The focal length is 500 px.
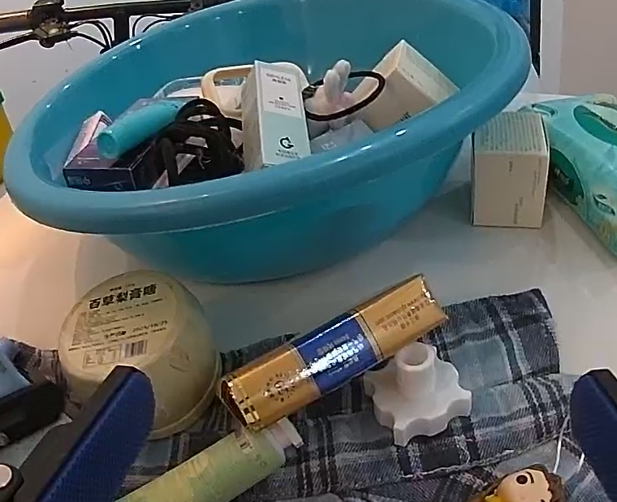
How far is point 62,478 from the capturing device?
0.07 metres

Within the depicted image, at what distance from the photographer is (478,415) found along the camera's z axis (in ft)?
0.63

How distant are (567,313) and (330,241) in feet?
0.41

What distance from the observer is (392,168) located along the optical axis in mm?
186

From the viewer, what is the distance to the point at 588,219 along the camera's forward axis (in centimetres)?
25.6

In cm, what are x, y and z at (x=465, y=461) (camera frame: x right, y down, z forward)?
(6.0, 8.4, 17.8)

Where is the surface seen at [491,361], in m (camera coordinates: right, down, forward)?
(0.082, 0.050, 0.211)

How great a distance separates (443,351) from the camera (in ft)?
0.73

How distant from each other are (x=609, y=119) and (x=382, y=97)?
0.471 feet

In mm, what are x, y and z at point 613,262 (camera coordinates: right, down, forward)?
(167, 8, 239)

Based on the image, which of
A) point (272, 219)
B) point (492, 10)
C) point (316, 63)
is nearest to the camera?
point (272, 219)

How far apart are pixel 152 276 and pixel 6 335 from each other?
15.5 centimetres

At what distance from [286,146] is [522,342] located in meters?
0.15

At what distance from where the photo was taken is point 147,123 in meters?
0.27

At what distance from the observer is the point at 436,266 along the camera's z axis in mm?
268

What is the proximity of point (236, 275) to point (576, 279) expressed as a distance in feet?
0.60

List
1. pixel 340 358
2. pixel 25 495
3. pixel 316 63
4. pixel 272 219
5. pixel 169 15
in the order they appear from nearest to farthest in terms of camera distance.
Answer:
pixel 25 495 → pixel 340 358 → pixel 272 219 → pixel 316 63 → pixel 169 15

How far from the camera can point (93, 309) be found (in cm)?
21.7

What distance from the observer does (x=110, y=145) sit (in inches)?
9.88

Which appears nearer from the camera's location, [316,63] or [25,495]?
[25,495]

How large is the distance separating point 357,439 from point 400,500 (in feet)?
0.11

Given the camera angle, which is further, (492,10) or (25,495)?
(492,10)

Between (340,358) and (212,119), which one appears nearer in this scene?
(340,358)
